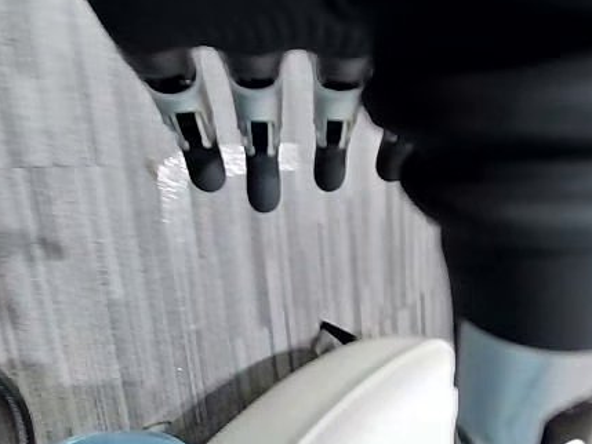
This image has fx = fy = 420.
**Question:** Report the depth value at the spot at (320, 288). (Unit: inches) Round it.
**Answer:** 39 in

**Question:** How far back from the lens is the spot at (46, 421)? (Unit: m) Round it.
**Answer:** 0.56 m

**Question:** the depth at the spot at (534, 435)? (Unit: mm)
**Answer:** 69 mm

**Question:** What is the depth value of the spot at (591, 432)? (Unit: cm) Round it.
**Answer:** 7 cm

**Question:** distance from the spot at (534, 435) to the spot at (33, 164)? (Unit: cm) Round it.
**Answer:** 62 cm

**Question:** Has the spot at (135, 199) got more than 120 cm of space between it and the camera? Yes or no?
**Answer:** no

